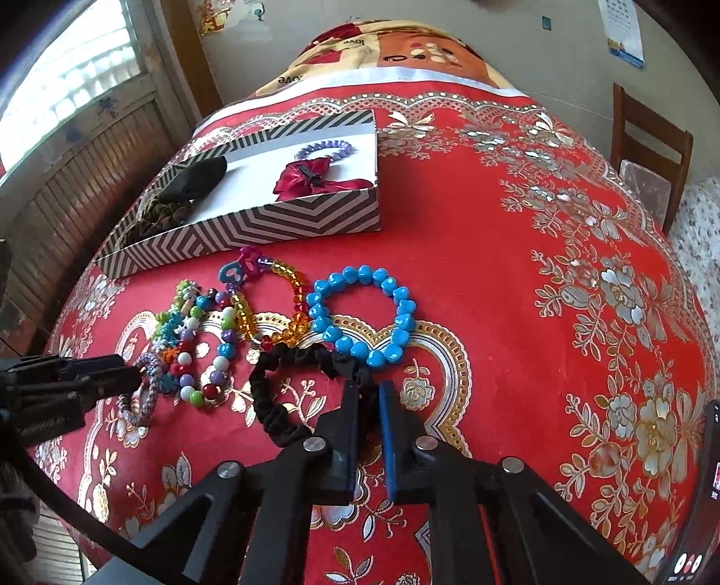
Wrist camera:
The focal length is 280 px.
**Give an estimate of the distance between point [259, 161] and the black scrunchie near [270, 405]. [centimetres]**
~32.7 centimeters

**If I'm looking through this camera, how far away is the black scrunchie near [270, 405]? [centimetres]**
I'd say 12.7 centimeters.

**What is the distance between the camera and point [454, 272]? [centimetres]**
The depth is 16.3 centimeters.

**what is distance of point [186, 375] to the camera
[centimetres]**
Roughly 14.1 centimeters.

